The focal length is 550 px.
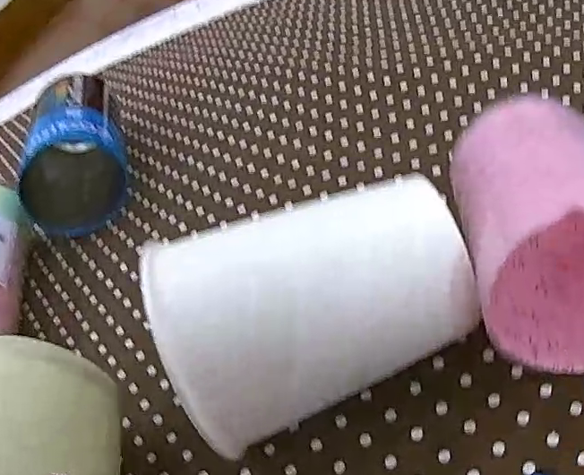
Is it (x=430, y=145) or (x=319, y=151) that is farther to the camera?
(x=319, y=151)

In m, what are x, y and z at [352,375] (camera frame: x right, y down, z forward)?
(0.017, 0.039, 0.152)

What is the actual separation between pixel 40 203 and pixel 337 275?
0.223 meters

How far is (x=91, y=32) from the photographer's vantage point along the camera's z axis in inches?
25.96

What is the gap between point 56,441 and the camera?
0.152 m

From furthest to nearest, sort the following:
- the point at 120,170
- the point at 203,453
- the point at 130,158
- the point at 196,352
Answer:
the point at 130,158, the point at 120,170, the point at 203,453, the point at 196,352

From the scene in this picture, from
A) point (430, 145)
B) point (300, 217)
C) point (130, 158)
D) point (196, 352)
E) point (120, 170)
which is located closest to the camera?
point (196, 352)

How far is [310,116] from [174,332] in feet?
0.632

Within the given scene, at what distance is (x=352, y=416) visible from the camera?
17.7 cm

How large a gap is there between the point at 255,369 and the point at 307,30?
0.989 feet

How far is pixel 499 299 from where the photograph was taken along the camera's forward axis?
13.8 cm

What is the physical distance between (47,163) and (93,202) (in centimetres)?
3.8

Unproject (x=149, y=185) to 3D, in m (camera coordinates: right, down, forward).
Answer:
(-0.086, -0.033, 0.328)

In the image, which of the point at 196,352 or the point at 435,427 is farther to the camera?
the point at 435,427

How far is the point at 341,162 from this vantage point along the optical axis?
10.46 inches

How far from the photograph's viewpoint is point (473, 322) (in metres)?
0.158

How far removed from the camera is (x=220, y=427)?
0.473 ft

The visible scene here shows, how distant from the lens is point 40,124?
30.4cm

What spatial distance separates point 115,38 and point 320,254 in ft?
1.728

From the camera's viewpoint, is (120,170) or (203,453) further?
(120,170)

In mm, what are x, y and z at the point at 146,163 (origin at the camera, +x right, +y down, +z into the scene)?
(-92, -49, 345)

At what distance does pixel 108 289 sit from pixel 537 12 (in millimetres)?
294

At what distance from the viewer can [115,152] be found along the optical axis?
30.0cm
